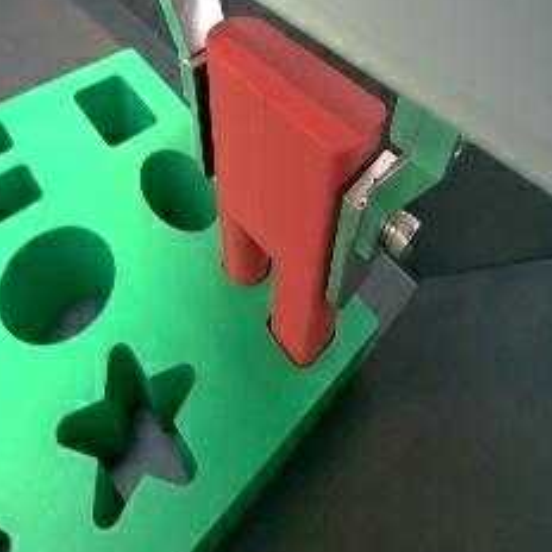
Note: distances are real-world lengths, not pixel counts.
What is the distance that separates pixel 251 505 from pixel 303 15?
0.514 ft

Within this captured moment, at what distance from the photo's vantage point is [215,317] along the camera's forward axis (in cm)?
17.4

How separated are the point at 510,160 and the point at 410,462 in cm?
11.1

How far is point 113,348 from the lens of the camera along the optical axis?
6.32 inches

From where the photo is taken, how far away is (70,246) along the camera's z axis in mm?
195

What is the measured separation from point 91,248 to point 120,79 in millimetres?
107

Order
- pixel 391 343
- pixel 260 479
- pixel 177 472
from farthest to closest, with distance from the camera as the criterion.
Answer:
pixel 391 343 > pixel 177 472 > pixel 260 479

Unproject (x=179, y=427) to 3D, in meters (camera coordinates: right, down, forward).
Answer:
(-0.039, 0.046, 0.149)

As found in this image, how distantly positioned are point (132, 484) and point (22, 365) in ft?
0.226

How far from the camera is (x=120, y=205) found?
0.649 ft

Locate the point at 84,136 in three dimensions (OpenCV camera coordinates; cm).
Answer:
(-11.6, -6.3, 21.9)

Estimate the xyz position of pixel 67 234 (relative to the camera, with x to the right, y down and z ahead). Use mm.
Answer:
(-110, -16, 190)

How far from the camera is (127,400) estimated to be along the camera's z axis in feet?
0.609

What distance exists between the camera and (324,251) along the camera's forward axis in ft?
0.403

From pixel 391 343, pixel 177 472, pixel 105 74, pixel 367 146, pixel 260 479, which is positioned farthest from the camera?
pixel 105 74

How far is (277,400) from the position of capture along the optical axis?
0.159 m

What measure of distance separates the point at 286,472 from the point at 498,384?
101 millimetres

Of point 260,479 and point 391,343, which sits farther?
point 391,343

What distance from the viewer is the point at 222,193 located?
15.4 centimetres

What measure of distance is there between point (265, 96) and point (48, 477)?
0.129 metres

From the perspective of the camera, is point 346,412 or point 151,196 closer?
point 346,412

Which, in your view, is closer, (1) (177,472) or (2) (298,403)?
(2) (298,403)

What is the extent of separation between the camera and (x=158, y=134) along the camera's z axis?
0.747ft
